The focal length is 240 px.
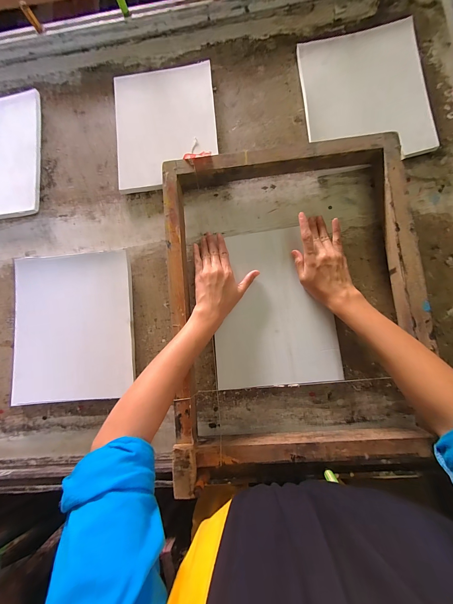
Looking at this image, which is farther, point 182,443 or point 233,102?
point 233,102

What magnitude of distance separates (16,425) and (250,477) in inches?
17.16

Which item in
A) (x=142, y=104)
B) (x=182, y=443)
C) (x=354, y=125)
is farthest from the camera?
(x=142, y=104)

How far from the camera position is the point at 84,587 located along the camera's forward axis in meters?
0.17

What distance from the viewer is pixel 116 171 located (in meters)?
0.50

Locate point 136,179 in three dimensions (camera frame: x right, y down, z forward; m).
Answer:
(-0.178, -0.243, 0.481)

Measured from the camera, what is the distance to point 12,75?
57.2cm

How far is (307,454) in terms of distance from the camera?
356 millimetres

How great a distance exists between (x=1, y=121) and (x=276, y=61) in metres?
0.60

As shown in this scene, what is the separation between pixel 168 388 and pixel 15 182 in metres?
0.55

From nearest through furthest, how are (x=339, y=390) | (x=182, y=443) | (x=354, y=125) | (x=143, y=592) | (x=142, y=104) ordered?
(x=143, y=592)
(x=182, y=443)
(x=339, y=390)
(x=354, y=125)
(x=142, y=104)

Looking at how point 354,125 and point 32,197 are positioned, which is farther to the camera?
point 32,197

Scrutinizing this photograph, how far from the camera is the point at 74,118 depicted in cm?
52.5

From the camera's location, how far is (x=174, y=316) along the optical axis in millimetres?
398

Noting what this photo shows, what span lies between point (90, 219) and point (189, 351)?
0.36 metres

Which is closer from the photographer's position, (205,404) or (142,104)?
(205,404)

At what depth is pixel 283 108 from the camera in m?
0.48

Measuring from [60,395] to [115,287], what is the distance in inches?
8.71

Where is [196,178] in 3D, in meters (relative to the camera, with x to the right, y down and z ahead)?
(-0.055, -0.222, 0.437)

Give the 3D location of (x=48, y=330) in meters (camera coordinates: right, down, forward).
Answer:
(-0.330, 0.053, 0.451)

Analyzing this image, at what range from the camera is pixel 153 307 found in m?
0.46

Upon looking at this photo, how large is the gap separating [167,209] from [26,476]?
503mm

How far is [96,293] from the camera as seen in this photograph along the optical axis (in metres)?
0.46
